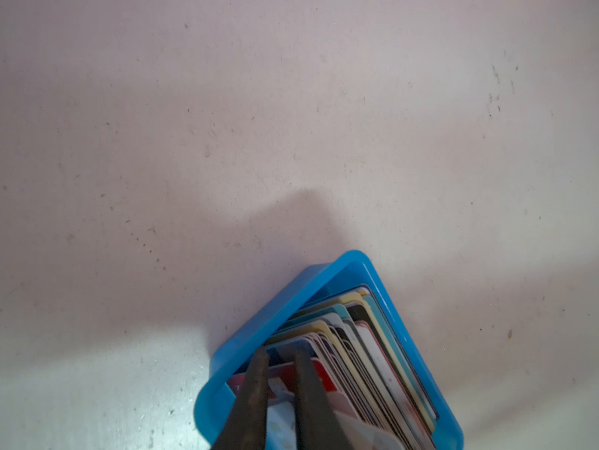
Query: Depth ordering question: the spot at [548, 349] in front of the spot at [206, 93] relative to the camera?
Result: no
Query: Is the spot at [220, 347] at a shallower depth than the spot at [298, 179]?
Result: yes
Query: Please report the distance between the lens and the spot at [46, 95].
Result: 10.0 centimetres
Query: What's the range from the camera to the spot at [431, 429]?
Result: 14.3 centimetres
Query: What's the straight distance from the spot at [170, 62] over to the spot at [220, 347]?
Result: 14.0 centimetres
